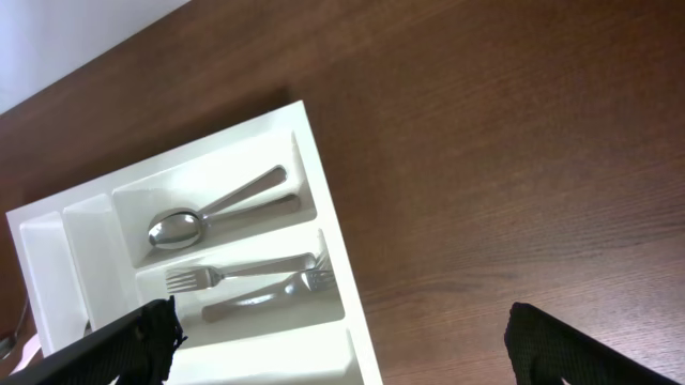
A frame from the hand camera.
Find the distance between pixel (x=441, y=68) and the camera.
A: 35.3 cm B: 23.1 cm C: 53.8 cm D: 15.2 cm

A

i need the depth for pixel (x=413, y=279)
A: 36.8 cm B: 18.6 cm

A

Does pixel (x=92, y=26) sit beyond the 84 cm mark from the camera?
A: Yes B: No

B

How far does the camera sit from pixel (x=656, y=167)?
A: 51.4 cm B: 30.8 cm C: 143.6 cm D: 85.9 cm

B

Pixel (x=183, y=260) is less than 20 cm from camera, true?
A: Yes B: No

B

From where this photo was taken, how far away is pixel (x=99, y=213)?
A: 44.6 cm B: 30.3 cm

A

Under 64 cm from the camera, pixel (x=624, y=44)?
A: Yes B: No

A

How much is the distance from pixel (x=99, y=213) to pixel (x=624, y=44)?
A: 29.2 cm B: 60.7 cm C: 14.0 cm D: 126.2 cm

B

